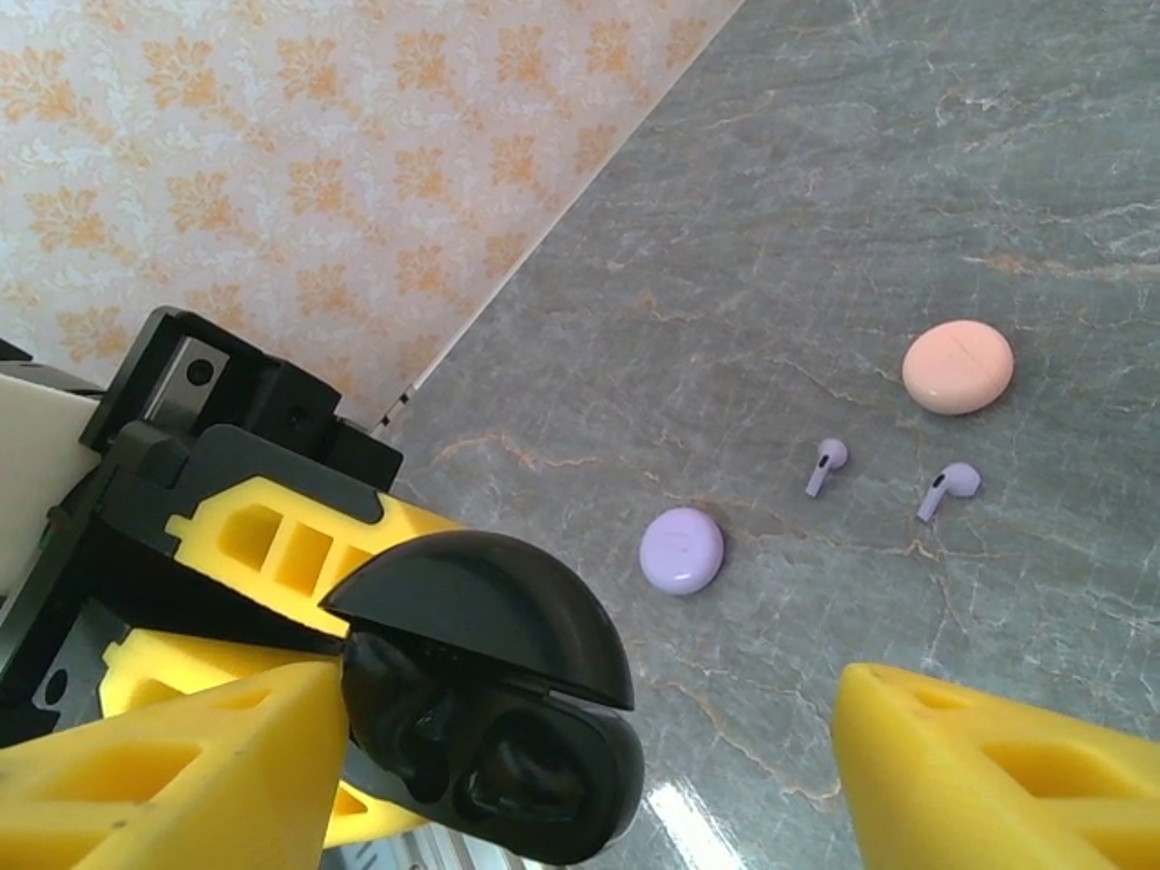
> Pulled directly away from the camera, would the case lid lead the way ahead of the lavender earbud at [825, 464]?
no
> With pixel x increasing to the right, is the image centre's x minus the lavender earbud at [825, 464]'s x-coordinate negative or positive?
negative
> Which way does the pink disc at [959, 368] travel if it's shoved inward, toward the photo's middle, right or left?
left
> A robot must accept the correct claim about distance to the camera. Which does it accept: the case lid is nearer or the lavender disc at [684, 550] is nearer?
the case lid is nearer
> If a bug swapped left and right in a detector, which object would it wrongly call the left one, the case lid or the lavender earbud at [825, 464]?
the lavender earbud
> A vertical partition drawn in the image halfway between the lavender disc at [684, 550] and the case lid splits the picture in two. Which part holds the lavender disc at [684, 550]: left or right?
right
